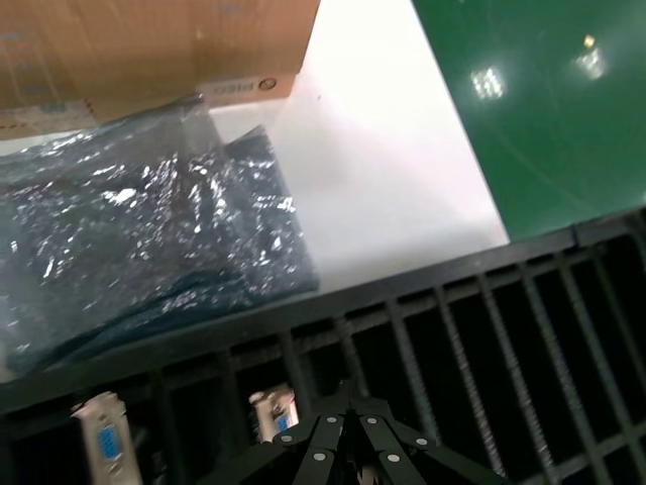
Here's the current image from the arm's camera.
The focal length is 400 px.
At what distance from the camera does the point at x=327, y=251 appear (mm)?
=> 411 mm.
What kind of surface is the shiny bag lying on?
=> It is lying on a smooth white surface.
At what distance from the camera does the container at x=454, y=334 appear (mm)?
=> 283 mm.
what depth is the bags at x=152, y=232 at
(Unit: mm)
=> 312 mm.
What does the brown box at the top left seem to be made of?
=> It seems to be made of cardboard.
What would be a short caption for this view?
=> Plastic bag and cardboard box above a black crate
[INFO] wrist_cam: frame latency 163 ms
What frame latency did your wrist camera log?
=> The logged frame latency was 163 ms.
